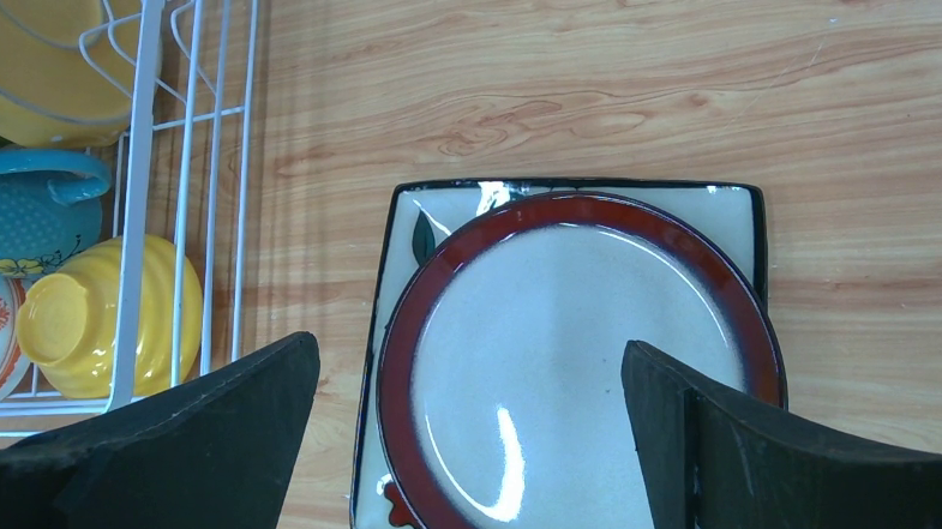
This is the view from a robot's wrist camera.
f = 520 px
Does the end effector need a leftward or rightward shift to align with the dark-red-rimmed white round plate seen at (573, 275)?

Right.

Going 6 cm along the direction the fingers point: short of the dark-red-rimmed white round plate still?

yes

